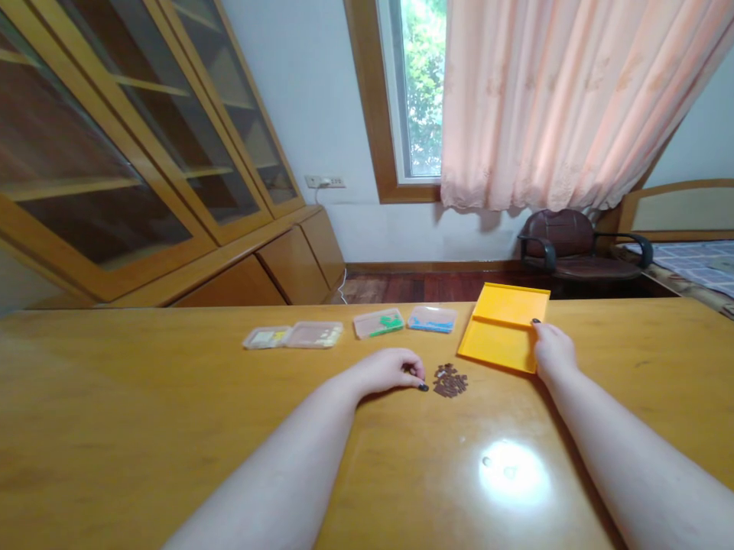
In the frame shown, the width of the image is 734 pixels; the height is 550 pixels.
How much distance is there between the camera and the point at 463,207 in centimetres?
144.2

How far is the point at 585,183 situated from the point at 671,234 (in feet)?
2.253

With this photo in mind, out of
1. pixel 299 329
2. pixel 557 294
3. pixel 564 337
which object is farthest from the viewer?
pixel 557 294

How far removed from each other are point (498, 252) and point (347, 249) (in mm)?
1114

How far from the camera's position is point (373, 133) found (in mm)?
1319

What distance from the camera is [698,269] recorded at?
2.610ft

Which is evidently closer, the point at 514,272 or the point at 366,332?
the point at 366,332

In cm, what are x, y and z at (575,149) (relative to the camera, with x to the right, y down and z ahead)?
(105.7, -87.5, 100.5)

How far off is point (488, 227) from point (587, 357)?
1400mm

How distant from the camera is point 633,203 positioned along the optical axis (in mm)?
1052

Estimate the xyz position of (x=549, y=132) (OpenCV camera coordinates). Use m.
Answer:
(0.913, -0.977, 1.027)

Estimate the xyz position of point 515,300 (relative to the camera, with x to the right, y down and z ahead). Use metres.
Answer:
(0.278, 0.064, 0.401)

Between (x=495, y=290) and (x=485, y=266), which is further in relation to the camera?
(x=485, y=266)

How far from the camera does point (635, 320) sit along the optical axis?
1.160 feet

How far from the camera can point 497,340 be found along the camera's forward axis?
381mm

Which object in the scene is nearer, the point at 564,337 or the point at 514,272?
the point at 564,337

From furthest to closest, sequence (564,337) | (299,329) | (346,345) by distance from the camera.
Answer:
(299,329) → (346,345) → (564,337)

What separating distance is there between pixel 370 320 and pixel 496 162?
4.397ft

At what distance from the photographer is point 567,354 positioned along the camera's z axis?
0.930ft

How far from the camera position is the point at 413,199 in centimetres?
151.2

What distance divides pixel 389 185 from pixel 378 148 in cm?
25.5

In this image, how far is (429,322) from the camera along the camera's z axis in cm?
48.9

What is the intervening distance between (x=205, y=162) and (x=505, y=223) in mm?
1821
